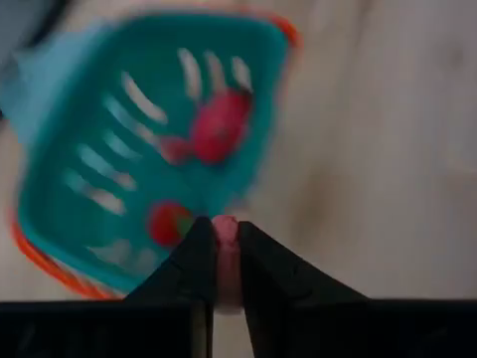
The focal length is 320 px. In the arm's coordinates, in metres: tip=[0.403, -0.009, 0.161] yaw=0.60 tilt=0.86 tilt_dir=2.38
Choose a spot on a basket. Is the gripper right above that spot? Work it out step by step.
Basket: pixel (127, 89)
Where the gripper would land: (258, 300)
Error right in the image ≈ -0.102 m
Error up in the image ≈ 0.189 m
Image right, in the arm's axes = (cos(yaw), sin(yaw)) = (cos(0.60), sin(0.60)) = (0.825, 0.565)
Image up, in the arm's axes = (-sin(yaw), cos(yaw)) = (-0.565, 0.825)
Move = error right · image right + error up · image up = -0.102 · (0.825, 0.565) + 0.189 · (-0.565, 0.825) = (-0.191, 0.098) m
Target = tip + move = (0.403, -0.009) + (-0.191, 0.098) = (0.212, 0.089) m
Distance to move = √((-0.191)² + 0.098²) = 0.215 m
Lined up (within 0.02 m)? 0.215 ≥ 0.02, so no
